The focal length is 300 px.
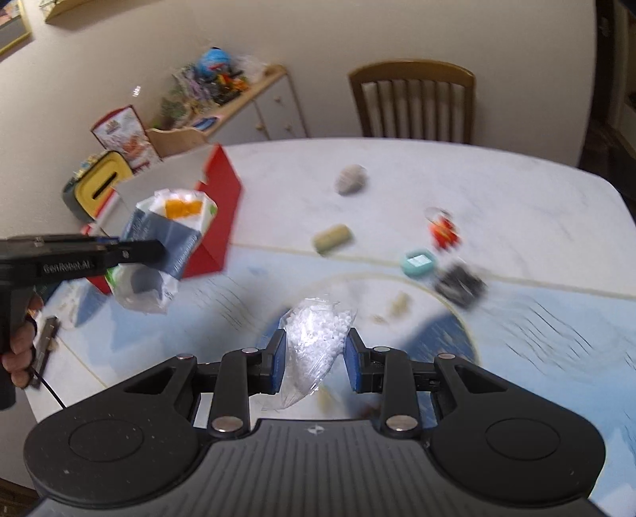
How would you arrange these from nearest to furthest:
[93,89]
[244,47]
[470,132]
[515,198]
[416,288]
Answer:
[416,288], [515,198], [93,89], [470,132], [244,47]

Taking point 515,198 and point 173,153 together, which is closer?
point 515,198

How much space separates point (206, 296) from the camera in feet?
1.342

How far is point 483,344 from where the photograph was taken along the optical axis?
10.61 inches

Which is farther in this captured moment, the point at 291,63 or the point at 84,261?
the point at 291,63

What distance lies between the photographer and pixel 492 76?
31.78 inches

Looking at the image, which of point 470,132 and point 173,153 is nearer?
point 173,153

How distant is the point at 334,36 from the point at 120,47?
81.6 centimetres

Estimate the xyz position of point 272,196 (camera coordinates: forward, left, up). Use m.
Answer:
(0.518, 0.075, 0.123)

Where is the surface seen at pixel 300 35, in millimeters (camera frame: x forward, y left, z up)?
(936, 56, 927)

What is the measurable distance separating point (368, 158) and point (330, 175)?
8.1cm

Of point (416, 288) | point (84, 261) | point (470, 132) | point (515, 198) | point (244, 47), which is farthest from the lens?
point (244, 47)

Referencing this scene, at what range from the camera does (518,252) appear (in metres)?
0.322

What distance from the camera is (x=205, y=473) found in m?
0.041

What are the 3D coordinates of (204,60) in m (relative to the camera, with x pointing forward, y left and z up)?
(0.989, 0.473, 0.880)

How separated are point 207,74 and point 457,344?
1.296 m

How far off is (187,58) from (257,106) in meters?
0.473

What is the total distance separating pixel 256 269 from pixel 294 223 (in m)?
0.096

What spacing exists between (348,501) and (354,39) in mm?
1260

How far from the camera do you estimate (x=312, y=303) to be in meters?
0.151

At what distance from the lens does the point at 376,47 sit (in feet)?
2.938

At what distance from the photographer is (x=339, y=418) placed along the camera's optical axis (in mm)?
264

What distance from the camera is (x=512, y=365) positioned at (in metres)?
0.245
